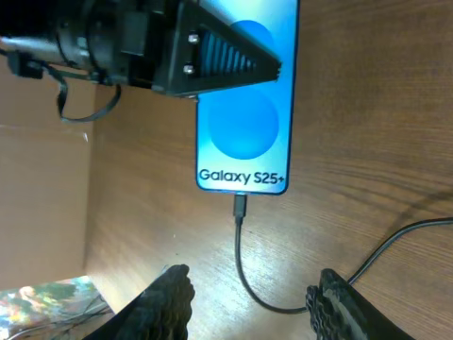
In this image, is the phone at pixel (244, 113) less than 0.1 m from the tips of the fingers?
no
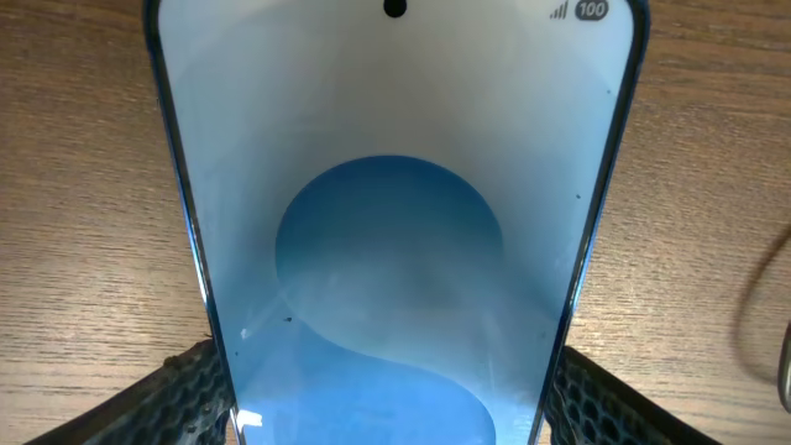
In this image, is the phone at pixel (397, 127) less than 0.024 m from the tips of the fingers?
no
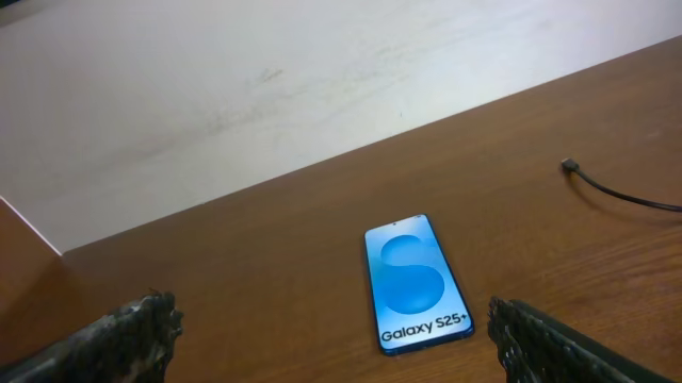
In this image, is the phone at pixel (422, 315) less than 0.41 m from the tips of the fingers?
yes
